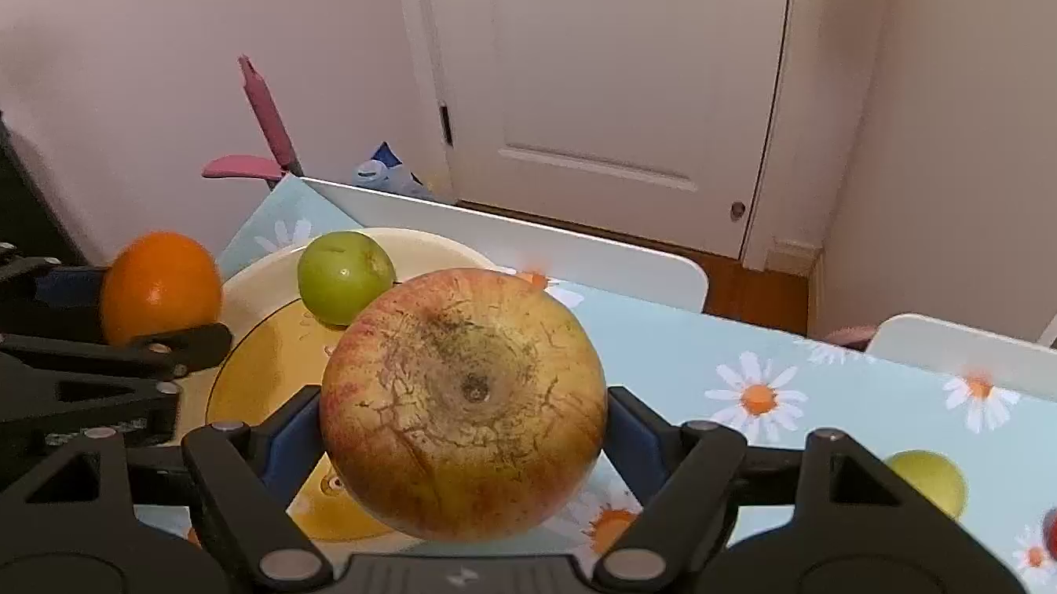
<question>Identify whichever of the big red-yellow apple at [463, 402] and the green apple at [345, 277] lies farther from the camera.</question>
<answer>The green apple.</answer>
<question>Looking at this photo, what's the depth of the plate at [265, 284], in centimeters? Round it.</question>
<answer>34 cm.</answer>
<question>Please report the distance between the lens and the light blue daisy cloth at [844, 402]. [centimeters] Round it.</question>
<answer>25 cm.</answer>
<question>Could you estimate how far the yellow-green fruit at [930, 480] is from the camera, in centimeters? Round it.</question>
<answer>17 cm.</answer>
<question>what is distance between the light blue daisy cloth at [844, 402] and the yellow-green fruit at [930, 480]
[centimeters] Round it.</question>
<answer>8 cm.</answer>
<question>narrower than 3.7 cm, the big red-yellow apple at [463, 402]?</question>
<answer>No.</answer>
